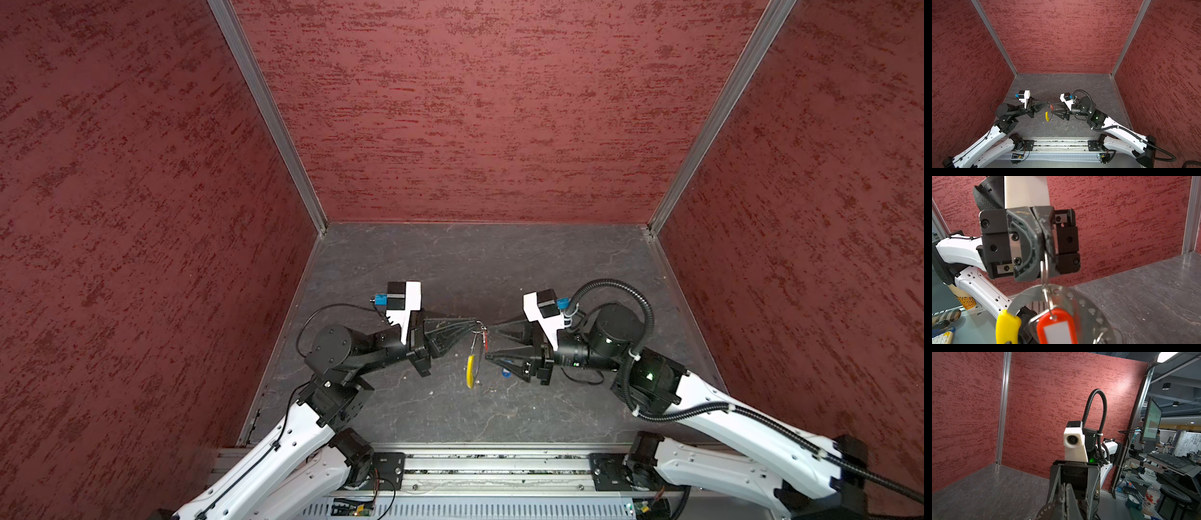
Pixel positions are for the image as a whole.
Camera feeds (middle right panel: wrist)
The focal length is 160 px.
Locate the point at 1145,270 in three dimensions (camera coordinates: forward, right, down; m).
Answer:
(0.723, 0.341, 0.043)

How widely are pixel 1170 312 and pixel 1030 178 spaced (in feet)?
1.858

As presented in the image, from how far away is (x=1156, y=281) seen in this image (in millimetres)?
654

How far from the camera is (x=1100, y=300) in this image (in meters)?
0.621

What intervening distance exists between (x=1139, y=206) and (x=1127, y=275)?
279 millimetres

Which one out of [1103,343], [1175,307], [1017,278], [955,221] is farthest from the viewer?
[955,221]

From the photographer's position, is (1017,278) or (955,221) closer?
(1017,278)

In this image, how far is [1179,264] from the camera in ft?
2.341

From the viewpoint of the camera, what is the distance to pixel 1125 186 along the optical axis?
0.644m

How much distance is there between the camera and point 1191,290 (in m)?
0.584

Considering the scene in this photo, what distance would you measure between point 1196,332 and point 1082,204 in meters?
0.519

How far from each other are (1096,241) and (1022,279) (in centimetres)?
61.3

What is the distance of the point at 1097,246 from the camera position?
2.398 feet

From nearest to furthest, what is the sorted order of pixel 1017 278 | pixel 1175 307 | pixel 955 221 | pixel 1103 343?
1. pixel 1103 343
2. pixel 1017 278
3. pixel 1175 307
4. pixel 955 221

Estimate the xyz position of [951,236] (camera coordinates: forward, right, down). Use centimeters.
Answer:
(36.2, -28.4, -5.4)

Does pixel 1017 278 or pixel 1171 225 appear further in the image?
pixel 1171 225

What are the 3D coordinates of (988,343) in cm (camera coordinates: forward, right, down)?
(54.0, -28.3, 28.1)

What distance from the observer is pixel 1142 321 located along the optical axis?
0.515 m

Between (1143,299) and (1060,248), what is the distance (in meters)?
0.522

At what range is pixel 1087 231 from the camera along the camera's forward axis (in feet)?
2.272

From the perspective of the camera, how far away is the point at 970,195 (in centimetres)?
54.8

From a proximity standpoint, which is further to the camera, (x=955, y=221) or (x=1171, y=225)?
(x=1171, y=225)

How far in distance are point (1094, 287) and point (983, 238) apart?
0.592 metres
